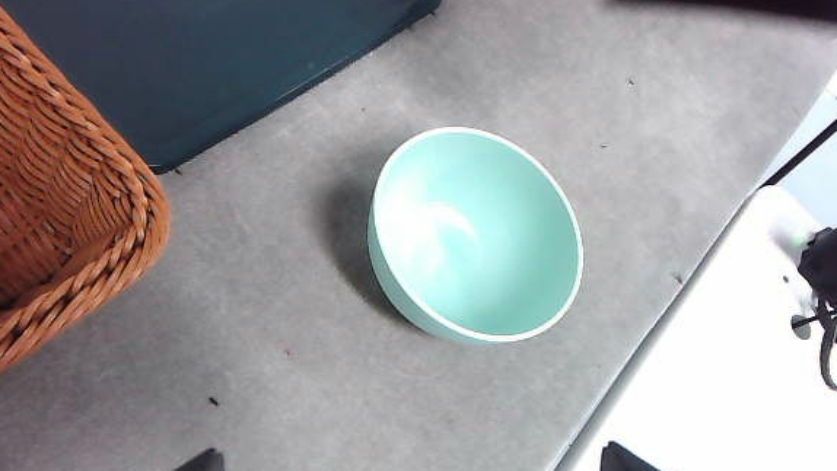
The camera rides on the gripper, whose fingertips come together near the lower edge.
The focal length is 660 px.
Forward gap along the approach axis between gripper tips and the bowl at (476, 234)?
Counting only the direction the gripper points, the bowl at (476, 234) is ahead of the jaw tips by 0.28 metres.

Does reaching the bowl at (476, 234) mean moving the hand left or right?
In this image, the bowl at (476, 234) sits on the gripper's right.

